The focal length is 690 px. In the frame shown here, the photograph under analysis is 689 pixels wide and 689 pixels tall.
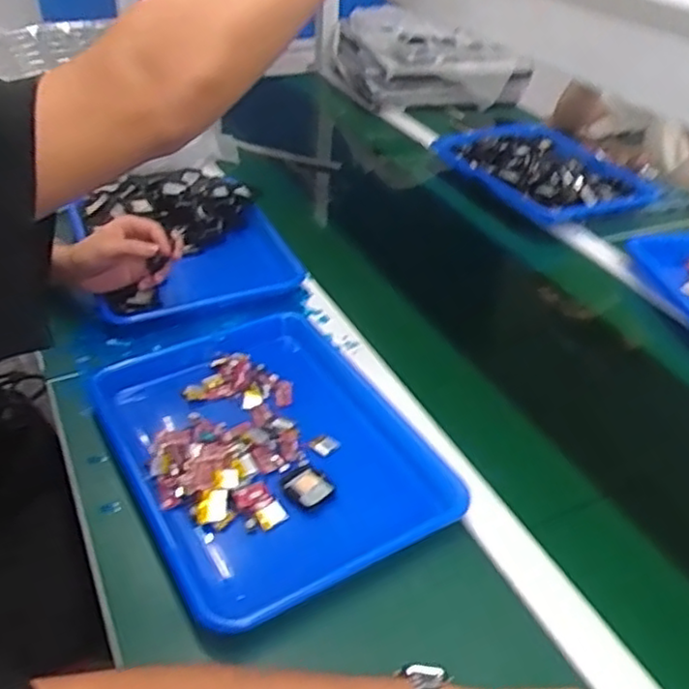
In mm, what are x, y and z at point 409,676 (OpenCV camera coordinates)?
(42, 213, 444)

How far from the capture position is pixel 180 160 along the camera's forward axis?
1079 mm

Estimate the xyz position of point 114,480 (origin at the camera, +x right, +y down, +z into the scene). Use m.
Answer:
(-0.207, 0.123, 0.624)

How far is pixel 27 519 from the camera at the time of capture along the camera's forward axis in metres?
0.73

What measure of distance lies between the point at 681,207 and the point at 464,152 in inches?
13.99

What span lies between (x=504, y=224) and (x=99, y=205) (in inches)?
25.38

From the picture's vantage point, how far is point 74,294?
0.79 metres

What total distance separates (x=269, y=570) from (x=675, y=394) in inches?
37.54

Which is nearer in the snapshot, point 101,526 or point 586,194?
point 101,526

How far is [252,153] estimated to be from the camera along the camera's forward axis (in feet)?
3.95

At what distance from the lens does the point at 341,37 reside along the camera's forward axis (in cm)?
148.2

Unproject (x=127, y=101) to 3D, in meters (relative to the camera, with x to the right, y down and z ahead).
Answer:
(-0.133, -0.149, 0.424)

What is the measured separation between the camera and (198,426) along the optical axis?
0.66 m

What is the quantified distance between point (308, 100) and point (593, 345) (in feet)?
2.66

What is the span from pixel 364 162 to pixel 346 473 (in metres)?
0.95

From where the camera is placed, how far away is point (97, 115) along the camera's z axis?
423mm

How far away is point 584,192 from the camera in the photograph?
103.5 centimetres

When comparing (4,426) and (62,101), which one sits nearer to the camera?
(62,101)

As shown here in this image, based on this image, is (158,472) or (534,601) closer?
(534,601)

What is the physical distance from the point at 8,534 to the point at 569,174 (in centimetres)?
89.9

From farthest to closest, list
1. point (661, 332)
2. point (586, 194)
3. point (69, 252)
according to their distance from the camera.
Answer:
point (661, 332) → point (586, 194) → point (69, 252)

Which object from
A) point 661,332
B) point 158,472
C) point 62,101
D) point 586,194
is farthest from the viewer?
point 661,332

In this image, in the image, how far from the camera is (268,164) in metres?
1.19
